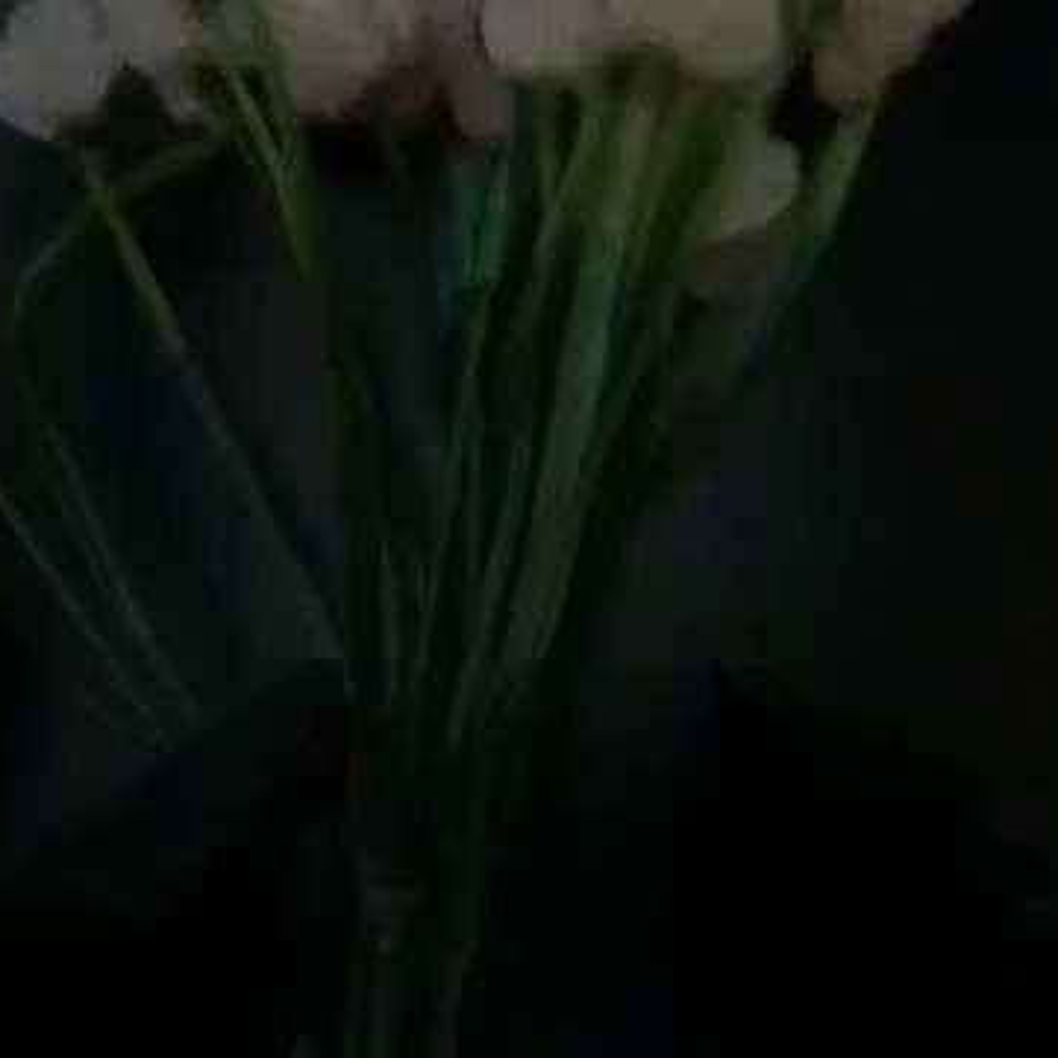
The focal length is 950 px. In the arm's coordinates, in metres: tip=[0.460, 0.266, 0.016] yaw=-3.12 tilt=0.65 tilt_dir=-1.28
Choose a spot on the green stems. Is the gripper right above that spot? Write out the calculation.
Green stems: pixel (415, 853)
Going straight down, the gripper lands at: (547, 702)
Gap right in the picture ≈ -0.016 m
Gap up in the picture ≈ -0.019 m
Picture right, in the arm's axes = (cos(yaw), sin(yaw)) = (cos(-3.12), sin(-3.12)) = (-1.000, -0.022)
Picture up, in the arm's axes = (-sin(yaw), cos(yaw)) = (0.022, -1.000)
Move = gap right · picture right + gap up · picture up = -0.016 · (-1.000, -0.022) + (-0.019) · (0.022, -1.000) = (0.016, 0.019) m
Target = tip + move = (0.460, 0.266) + (0.016, 0.019) = (0.476, 0.285) m
Distance to move = √(0.016² + 0.019²) = 0.025 m
Lined up (within 0.02 m)? 0.025 ≥ 0.02, so no
